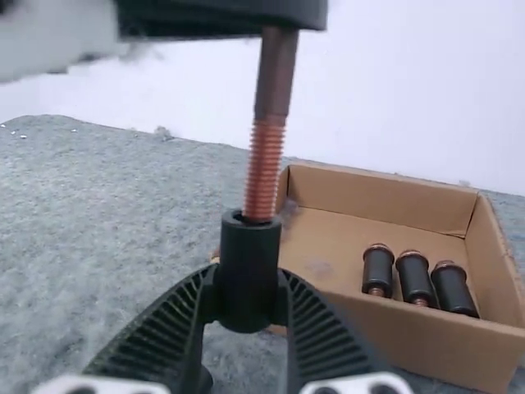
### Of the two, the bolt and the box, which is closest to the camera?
the bolt

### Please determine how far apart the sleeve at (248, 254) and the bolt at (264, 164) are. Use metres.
approximately 0.027 metres

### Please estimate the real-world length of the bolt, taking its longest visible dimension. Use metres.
approximately 0.055 metres

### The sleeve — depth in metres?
approximately 0.108 metres

